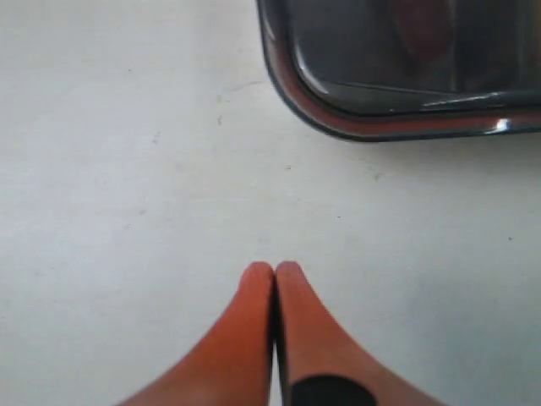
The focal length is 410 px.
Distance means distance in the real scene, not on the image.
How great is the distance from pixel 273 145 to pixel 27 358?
16.6 cm

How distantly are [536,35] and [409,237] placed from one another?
11.3cm

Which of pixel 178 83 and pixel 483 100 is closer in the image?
pixel 483 100

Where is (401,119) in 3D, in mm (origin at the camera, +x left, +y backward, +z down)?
(-56, -179, -28)

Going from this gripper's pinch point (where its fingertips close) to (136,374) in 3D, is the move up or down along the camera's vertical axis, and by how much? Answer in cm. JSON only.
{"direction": "down", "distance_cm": 6.4}

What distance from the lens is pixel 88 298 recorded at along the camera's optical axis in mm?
216

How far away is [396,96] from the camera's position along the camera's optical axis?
0.177 meters

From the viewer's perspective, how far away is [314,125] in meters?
0.174

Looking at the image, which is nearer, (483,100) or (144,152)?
(483,100)

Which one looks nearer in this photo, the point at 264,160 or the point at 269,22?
the point at 269,22

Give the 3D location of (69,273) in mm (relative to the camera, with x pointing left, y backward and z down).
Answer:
(103, -217, 46)

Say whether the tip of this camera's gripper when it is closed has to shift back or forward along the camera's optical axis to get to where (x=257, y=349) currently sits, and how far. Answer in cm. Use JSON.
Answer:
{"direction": "back", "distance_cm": 4.5}

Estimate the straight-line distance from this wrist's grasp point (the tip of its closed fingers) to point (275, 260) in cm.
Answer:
10.6

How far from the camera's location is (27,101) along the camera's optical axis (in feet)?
0.753

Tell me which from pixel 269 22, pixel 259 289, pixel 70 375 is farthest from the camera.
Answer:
pixel 70 375

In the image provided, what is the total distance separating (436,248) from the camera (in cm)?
23.2

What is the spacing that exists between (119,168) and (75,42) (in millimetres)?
77

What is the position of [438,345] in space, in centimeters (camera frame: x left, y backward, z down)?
(-9.0, -22.4, 8.6)

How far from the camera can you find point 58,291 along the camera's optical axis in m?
0.215

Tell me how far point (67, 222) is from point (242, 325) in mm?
171

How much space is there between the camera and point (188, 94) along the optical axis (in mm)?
236

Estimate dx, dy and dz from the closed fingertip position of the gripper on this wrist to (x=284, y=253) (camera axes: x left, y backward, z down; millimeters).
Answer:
(-7, -106, 6)

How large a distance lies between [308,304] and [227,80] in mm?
173

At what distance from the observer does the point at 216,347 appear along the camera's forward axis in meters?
0.075

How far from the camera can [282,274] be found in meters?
0.106

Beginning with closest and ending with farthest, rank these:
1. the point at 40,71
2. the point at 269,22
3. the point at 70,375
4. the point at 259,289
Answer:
the point at 259,289
the point at 269,22
the point at 70,375
the point at 40,71

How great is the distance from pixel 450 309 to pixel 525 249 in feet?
0.182
